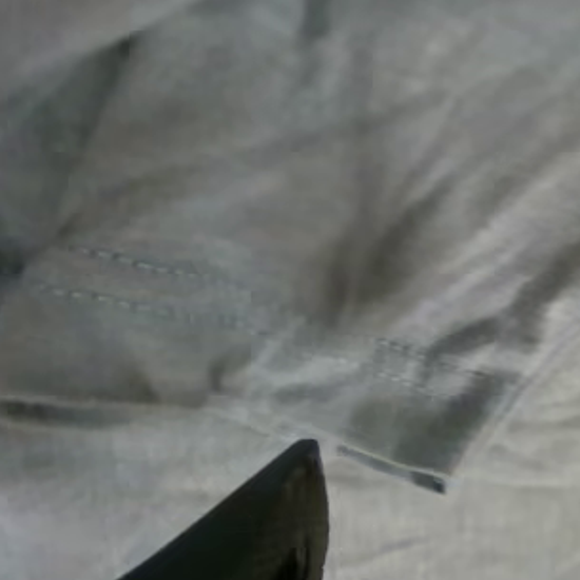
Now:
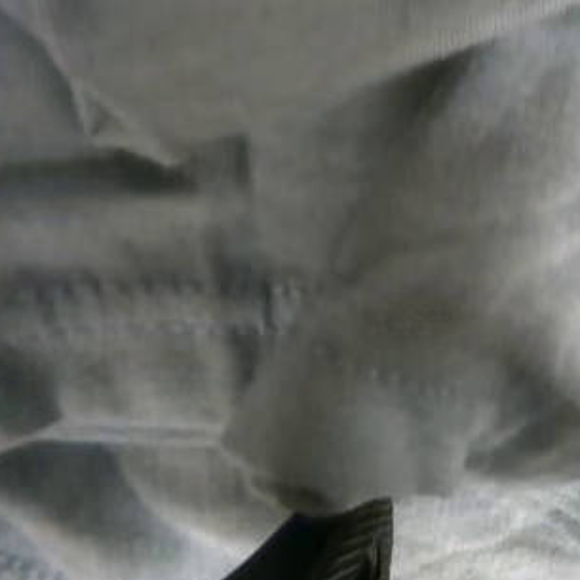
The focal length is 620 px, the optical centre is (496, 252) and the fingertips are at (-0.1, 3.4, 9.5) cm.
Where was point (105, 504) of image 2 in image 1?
out of view
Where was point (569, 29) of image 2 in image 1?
[219, 16]
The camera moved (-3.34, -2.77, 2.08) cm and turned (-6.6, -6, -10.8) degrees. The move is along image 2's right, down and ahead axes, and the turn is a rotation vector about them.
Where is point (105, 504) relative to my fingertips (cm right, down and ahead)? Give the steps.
In image 1: out of view, so can't triangulate
Depth ≈ 9.0 cm
Right of the camera = (x - centre x) × depth / focal length = (105 - 496) × 9.0 / 620 = -5.7 cm
Down from the camera = (y - centre y) × depth / focal length = (504 - 252) × 9.0 / 620 = 3.7 cm
Offset = (right, down, depth) - fingertips = (-5.7, 3.7, 9.0) - (-0.1, 3.4, 9.5) = (-5.6, 0.3, -0.5) cm
Between the fingers? no
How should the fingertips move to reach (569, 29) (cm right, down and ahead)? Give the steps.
In image 1: (219, 16)
Lens distortion: small
Without the rotation = (219, 16) rotated by (6.6, 6, 10.8) degrees = (336, -103)
Disparity in x = 336 - 569 = -233 px
Pixels from centre = 336 - 496 = -160 px
Depth = (focal length × move right - pixels from centre × move ahead) / disparity = (620 × (-3.34) - (-160) × 2.08) / (-233) = (-2070.8 - (-332.8)) / (-233) = -1738 / (-233) = 7.5 cm
Right of the camera = (x - centre x) × depth / focal length = (569 - 496) × 7.5 / 620 = 0.9 cm
Down from the camera = (y - centre y) × depth / focal length = (29 - 252) × 7.5 / 620 = -2.7 cm
Offset = (right, down, depth) - fingertips = (0.9, -2.7, 7.5) - (-0.1, 3.4, 9.5) = (1.0, -6.1, -2.0) cm
Between the fingers? no
